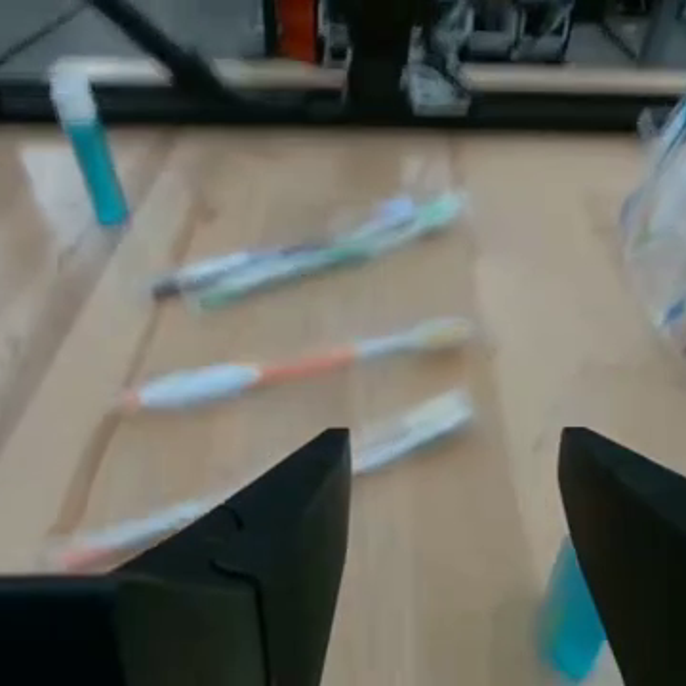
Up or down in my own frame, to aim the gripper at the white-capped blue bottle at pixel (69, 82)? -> up
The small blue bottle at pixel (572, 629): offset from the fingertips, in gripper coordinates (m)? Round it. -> right by 0.05 m / down by 0.10 m / forward by 0.06 m
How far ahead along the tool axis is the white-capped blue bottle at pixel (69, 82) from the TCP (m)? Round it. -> 0.32 m
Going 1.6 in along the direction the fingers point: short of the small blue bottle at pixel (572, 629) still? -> yes
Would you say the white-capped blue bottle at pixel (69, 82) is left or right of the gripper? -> left
